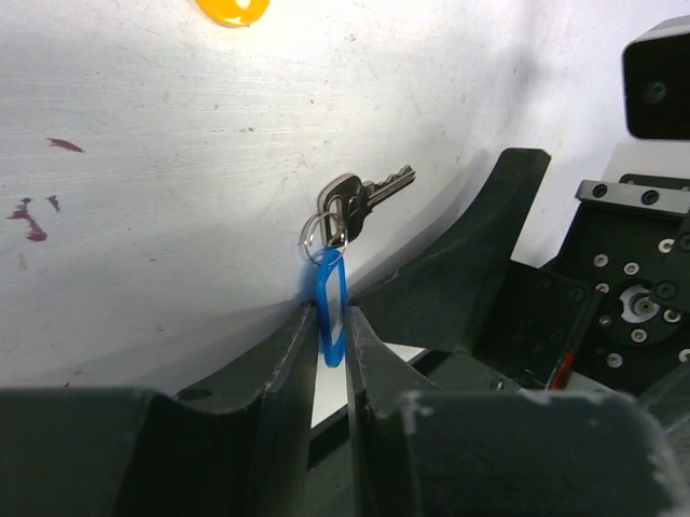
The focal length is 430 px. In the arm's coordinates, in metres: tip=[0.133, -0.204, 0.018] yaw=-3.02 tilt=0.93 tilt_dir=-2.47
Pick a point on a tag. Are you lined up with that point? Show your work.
Tag: pixel (331, 282)
Going straight down, the gripper lands at: (323, 309)
Error right in the image ≈ 0.008 m
Error up in the image ≈ 0.007 m
Image right, in the arm's axes = (cos(yaw), sin(yaw)) = (cos(-3.02), sin(-3.02)) = (-0.993, -0.121)
Image up, in the arm's axes = (-sin(yaw), cos(yaw)) = (0.121, -0.993)
Move = error right × image right + error up × image up = 0.008 × (-0.993, -0.121) + 0.007 × (0.121, -0.993) = (-0.007, -0.008) m
New position = tip + move = (0.133, -0.204) + (-0.007, -0.008) = (0.126, -0.212) m
Length of the move = √((-0.007)² + (-0.008)²) = 0.011 m
Lined up (within 0.02 m)? 0.011 < 0.02, so yes
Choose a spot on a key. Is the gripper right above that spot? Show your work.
Key: pixel (346, 196)
Going straight down, the gripper lands at: (323, 309)
Error right in the image ≈ 0.016 m
Error up in the image ≈ 0.037 m
Image right, in the arm's axes = (cos(yaw), sin(yaw)) = (cos(-3.02), sin(-3.02)) = (-0.993, -0.121)
Image up, in the arm's axes = (-sin(yaw), cos(yaw)) = (0.121, -0.993)
Move = error right × image right + error up × image up = 0.016 × (-0.993, -0.121) + 0.037 × (0.121, -0.993) = (-0.011, -0.039) m
New position = tip + move = (0.133, -0.204) + (-0.011, -0.039) = (0.122, -0.243) m
Length of the move = √((-0.011)² + (-0.039)²) = 0.041 m
Lined up (within 0.02 m)? 0.041 ≥ 0.02, so no
